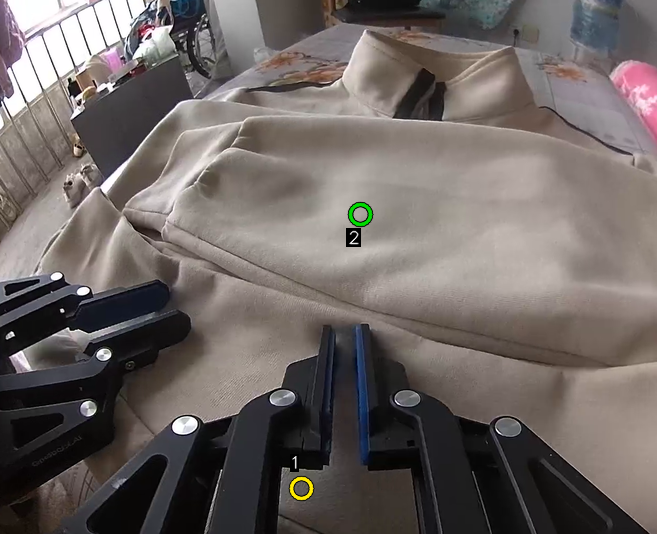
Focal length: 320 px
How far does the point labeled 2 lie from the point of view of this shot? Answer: 17.5 cm
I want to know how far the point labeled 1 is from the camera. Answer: 9.8 cm
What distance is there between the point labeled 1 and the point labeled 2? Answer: 13.8 cm
